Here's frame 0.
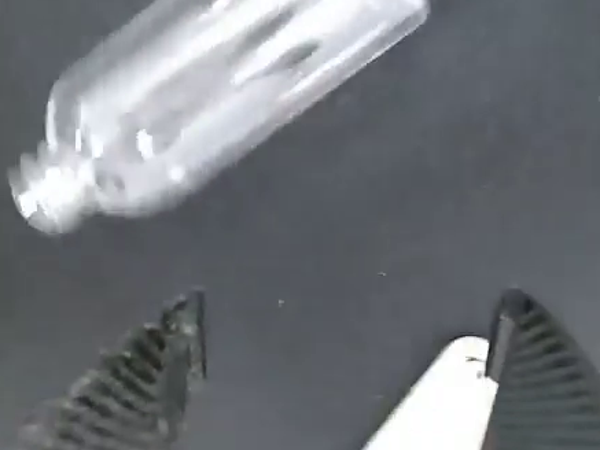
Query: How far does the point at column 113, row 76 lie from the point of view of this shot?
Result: Around 17.0 centimetres.
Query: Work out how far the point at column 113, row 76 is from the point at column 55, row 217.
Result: roughly 4.7 centimetres
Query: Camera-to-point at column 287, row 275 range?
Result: Maybe 21.0 centimetres.
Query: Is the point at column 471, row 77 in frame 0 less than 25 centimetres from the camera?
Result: yes
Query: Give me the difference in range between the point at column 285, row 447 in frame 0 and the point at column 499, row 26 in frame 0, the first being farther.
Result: Roughly 6.0 centimetres farther from the camera.
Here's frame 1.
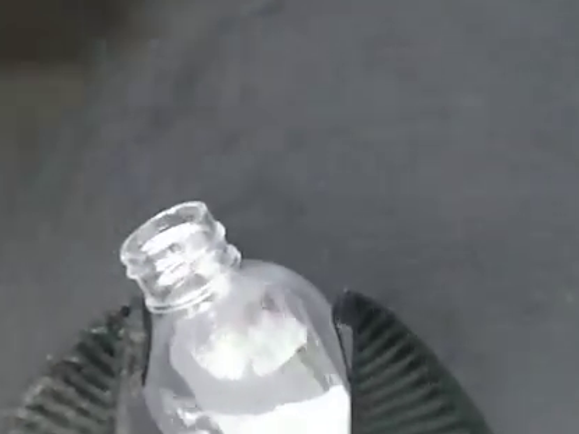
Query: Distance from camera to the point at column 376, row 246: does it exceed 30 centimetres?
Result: no
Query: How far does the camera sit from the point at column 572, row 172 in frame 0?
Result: It's 21.2 centimetres away.
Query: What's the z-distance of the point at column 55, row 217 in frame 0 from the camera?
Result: It's 18.6 centimetres away.
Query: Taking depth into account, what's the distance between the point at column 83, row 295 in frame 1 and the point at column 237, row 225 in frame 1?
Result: Close to 4.1 centimetres.
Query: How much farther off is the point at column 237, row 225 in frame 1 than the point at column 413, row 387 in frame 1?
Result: That's about 4.5 centimetres.
